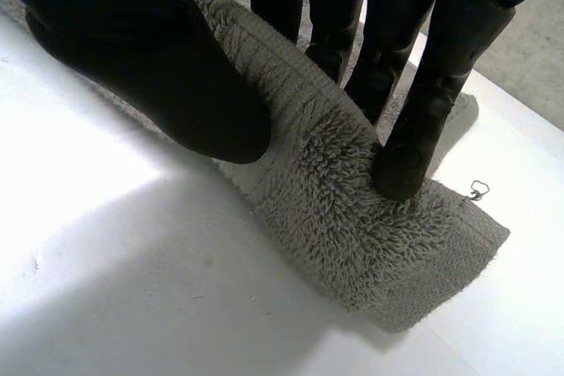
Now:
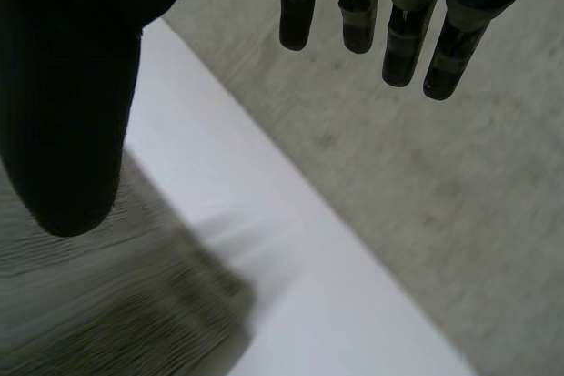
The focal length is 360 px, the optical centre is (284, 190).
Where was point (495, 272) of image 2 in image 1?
out of view
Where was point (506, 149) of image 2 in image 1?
out of view
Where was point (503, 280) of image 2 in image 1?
out of view
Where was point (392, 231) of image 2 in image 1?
out of view
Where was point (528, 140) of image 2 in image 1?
out of view
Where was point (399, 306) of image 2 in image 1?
out of view
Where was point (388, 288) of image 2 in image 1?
out of view
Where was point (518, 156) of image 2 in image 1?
out of view
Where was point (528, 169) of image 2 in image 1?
out of view
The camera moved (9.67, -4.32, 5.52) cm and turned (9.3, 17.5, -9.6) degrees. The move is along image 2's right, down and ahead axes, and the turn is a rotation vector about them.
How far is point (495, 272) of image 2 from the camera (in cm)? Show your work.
In image 1: out of view, so can't triangulate
Estimated depth: about 52.2 cm
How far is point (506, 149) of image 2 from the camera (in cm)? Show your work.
In image 1: out of view, so can't triangulate
Estimated depth: about 49.6 cm
